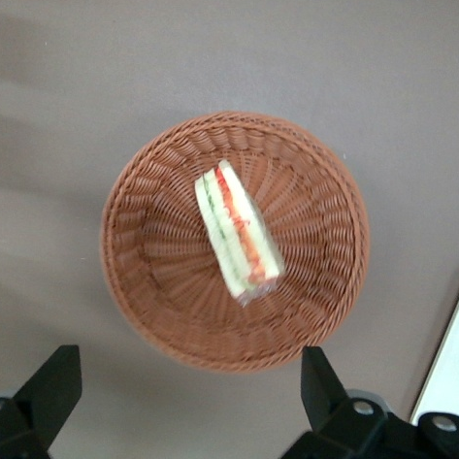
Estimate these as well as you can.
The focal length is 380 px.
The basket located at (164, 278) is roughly 29.0 cm across.
